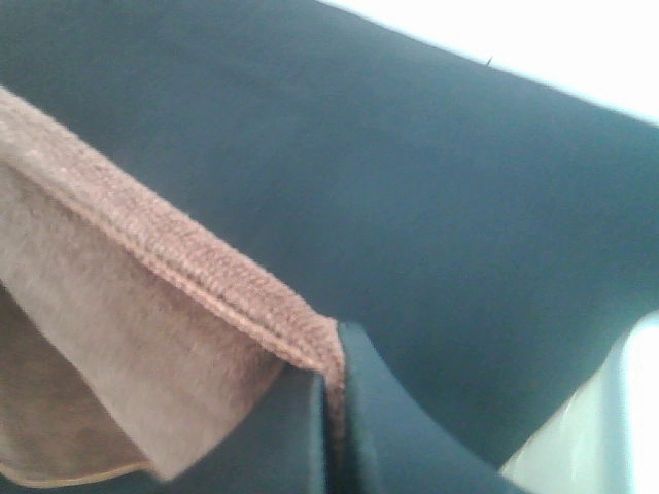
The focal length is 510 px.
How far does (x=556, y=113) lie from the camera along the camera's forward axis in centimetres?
51.3

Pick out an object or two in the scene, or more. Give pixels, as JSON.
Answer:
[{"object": "towel", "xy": [154, 309]}]

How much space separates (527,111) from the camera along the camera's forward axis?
0.514m
